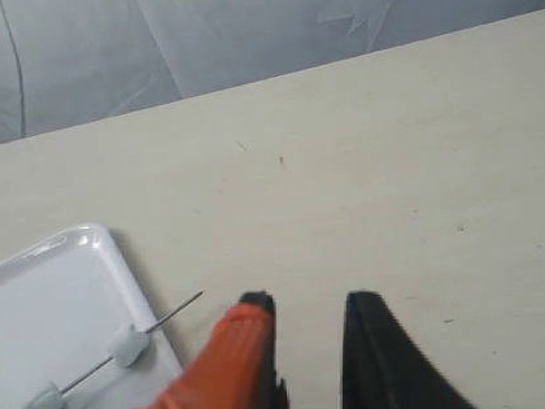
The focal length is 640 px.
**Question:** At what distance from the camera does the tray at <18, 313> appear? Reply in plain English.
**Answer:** Looks like 471 millimetres.

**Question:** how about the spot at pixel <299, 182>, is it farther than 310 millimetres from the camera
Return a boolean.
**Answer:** true

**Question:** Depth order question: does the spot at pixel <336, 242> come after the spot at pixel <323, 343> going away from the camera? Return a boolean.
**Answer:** true

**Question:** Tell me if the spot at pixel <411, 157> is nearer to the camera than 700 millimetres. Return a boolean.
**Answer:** true

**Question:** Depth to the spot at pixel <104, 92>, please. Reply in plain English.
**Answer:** 837 millimetres or so.

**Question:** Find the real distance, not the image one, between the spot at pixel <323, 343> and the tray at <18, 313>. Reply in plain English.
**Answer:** Looks like 233 millimetres.

